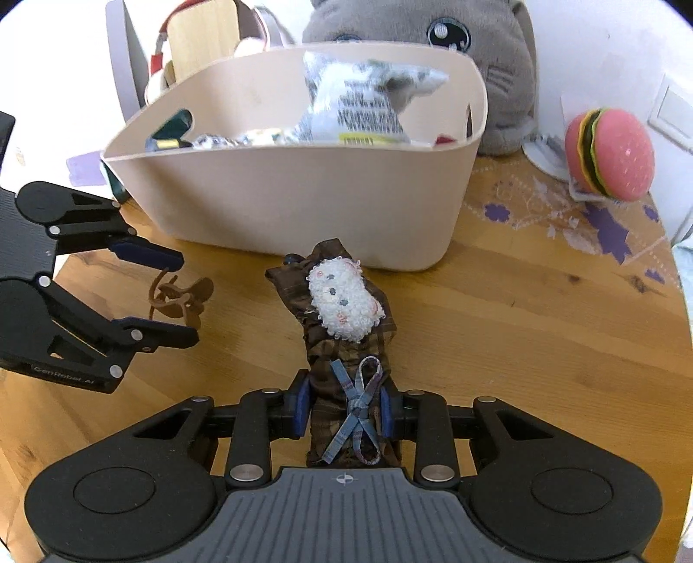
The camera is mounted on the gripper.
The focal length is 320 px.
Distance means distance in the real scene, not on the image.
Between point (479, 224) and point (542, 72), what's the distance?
21.2 centimetres
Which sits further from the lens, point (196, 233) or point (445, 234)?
point (196, 233)
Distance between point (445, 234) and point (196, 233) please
19.1 centimetres
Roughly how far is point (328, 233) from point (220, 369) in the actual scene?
11.5 centimetres
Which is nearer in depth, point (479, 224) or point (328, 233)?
point (328, 233)
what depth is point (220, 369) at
20.7 centimetres
